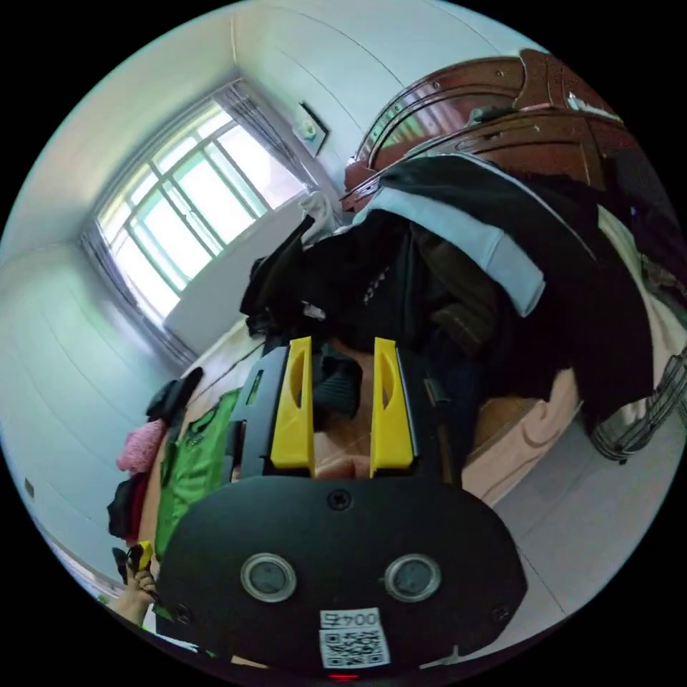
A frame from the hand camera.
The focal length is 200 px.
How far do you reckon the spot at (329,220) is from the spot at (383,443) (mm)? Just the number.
627
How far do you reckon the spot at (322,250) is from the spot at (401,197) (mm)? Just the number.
250
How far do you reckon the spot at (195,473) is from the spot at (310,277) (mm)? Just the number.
683
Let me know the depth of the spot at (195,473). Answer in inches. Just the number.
17.0
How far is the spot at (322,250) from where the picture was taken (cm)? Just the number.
49.0
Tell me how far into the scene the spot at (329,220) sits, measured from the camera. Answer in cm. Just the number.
52.7
